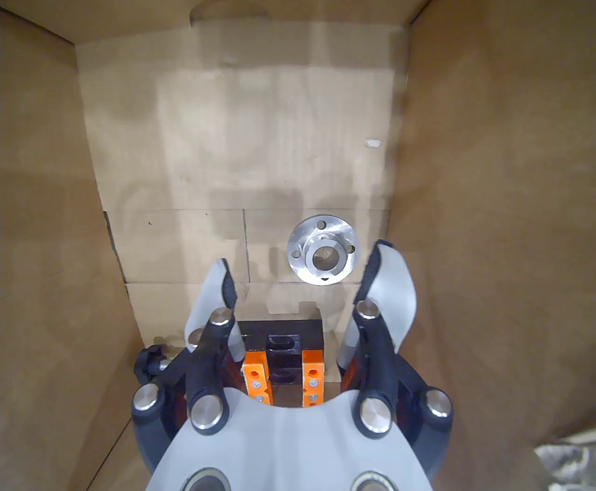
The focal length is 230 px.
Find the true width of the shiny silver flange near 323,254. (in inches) It measures about 2.2 in.
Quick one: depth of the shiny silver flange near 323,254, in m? 0.181 m, roughly.
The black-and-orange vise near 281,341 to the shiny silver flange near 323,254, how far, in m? I get 0.081 m.
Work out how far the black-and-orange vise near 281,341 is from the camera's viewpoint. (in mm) It's roughly 191 mm from the lens.
